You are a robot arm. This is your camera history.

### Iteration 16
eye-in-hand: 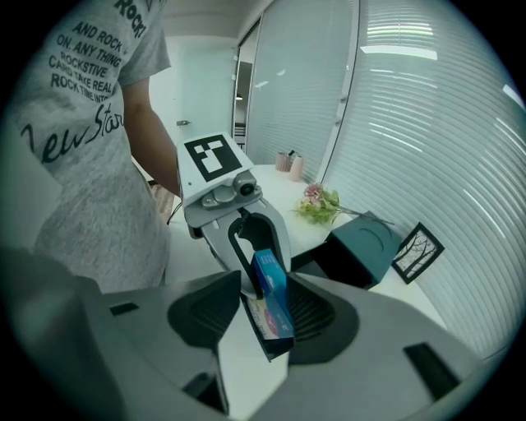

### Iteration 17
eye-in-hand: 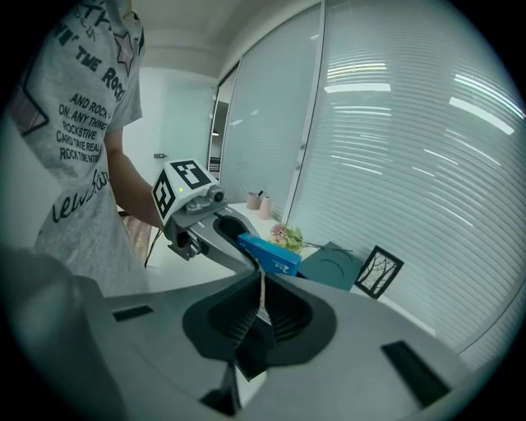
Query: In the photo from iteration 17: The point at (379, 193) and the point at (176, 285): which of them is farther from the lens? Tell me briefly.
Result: The point at (379, 193).
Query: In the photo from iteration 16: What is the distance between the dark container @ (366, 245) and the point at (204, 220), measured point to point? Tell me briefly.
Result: ~33.6 cm
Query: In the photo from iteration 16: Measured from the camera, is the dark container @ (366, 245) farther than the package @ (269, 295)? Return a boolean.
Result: true
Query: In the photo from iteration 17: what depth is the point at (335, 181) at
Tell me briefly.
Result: Close to 45.4 cm.
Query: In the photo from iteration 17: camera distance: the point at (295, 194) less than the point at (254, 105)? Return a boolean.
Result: true
